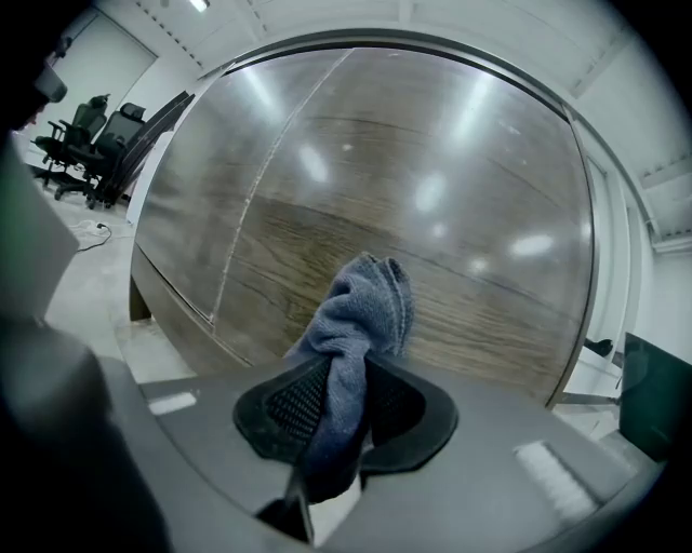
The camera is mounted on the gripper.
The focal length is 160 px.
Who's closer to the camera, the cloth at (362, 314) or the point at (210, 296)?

cloth at (362, 314)

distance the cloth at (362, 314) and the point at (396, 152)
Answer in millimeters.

130

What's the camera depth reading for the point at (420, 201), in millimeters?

110

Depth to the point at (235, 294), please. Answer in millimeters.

136

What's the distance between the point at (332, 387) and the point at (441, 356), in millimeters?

80

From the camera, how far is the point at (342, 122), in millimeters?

123

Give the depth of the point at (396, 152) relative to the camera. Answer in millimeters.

114

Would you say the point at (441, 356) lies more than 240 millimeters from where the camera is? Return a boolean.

False

